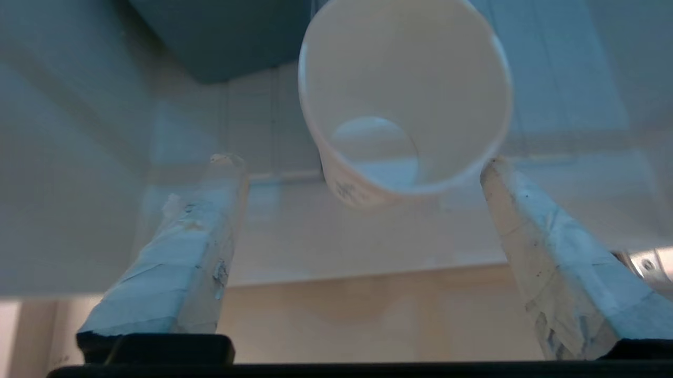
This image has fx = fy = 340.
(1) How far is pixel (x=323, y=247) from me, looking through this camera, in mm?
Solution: ~184 mm
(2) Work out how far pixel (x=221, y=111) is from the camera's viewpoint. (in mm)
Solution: ~201 mm
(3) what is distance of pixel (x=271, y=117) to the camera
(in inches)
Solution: ~8 in
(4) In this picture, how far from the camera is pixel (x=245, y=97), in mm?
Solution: ~204 mm
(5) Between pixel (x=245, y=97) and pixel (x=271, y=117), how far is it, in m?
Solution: ~0.02 m
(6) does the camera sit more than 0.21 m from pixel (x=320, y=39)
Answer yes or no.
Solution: no
